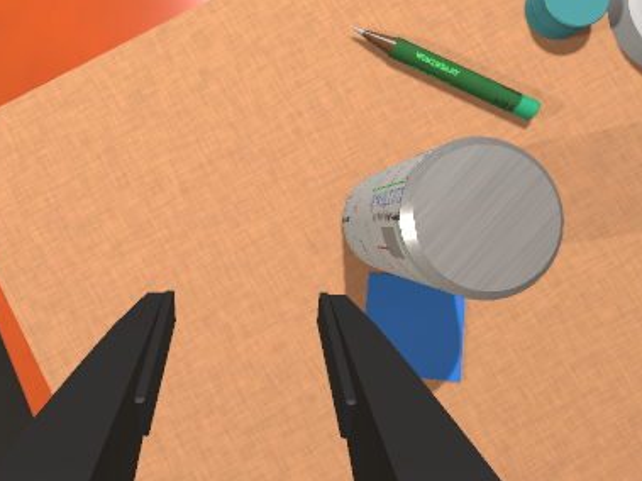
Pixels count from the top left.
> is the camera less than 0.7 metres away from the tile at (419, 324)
Yes.
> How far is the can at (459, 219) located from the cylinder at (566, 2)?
Around 210 millimetres, point to point.
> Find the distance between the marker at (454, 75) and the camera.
About 301 millimetres.
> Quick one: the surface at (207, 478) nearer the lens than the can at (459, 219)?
No.
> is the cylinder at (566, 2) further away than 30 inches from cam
No.
